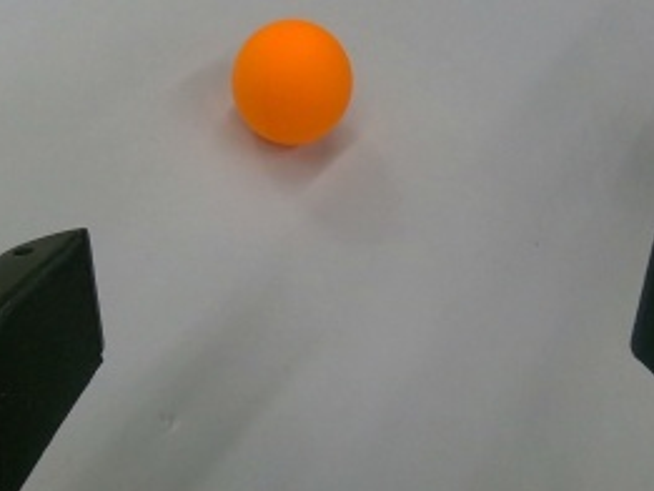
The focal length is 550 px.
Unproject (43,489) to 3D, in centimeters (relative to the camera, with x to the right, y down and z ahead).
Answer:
(-6.9, 6.0, 13.1)

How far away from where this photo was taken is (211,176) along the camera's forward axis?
182 mm

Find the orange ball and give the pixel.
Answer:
[294, 81]

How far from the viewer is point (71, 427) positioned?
138 mm

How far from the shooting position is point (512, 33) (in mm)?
251

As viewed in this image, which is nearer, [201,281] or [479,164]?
[201,281]

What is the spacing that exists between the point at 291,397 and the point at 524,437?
0.072 meters

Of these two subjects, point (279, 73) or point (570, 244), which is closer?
point (279, 73)

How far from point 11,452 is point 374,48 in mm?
201

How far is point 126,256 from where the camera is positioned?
16.2 cm

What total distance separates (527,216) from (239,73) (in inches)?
4.59

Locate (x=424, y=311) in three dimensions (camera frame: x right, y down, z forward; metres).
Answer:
(0.031, 0.021, 0.177)

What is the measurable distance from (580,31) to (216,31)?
0.570ft

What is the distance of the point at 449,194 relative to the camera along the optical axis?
0.662 feet

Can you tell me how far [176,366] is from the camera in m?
0.151

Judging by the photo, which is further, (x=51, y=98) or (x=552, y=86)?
(x=552, y=86)

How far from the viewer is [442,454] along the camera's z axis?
6.21 inches

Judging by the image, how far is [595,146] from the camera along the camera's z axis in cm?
23.1
